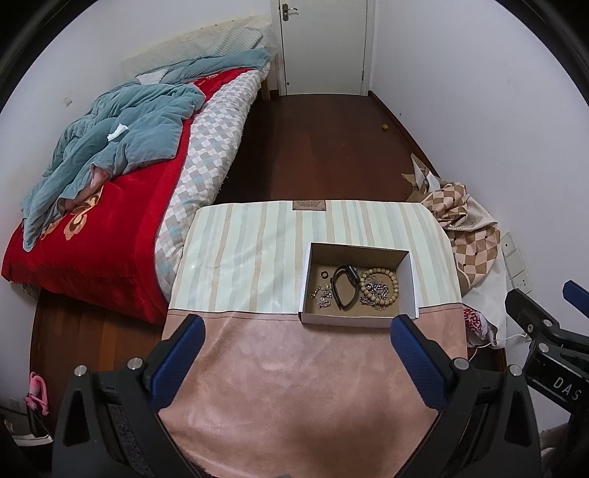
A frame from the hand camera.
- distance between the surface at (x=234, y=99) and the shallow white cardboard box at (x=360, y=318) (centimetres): 105.5
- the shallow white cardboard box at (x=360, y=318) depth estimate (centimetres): 30.0
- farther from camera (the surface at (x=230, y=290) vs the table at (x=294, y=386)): surface at (x=230, y=290)
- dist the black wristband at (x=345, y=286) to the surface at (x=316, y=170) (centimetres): 98.3
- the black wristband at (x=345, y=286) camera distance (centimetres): 39.3
